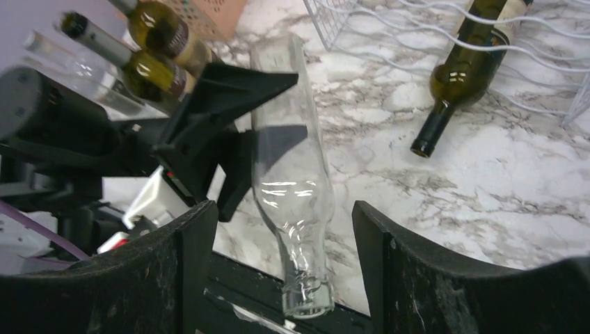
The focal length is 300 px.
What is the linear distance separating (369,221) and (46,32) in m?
0.84

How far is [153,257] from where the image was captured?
0.08 meters

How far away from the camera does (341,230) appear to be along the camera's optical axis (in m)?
0.46

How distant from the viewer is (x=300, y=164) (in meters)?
0.23

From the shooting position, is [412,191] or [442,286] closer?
[442,286]

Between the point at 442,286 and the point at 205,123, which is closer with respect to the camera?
the point at 442,286

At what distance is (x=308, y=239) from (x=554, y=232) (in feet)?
1.16

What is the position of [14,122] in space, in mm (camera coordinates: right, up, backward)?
(-185, 31, -195)

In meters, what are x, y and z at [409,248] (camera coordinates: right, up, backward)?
(0.032, -0.023, -0.086)

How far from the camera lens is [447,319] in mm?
60

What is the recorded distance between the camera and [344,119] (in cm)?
50.1

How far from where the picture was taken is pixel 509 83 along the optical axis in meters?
0.43

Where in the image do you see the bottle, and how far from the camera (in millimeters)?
(289, 167), 228 millimeters

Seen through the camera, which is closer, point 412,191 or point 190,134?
point 190,134

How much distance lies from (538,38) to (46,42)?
0.74 metres

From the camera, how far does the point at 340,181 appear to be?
1.568ft

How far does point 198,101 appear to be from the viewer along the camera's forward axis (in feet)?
0.77

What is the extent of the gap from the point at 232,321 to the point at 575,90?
594 millimetres
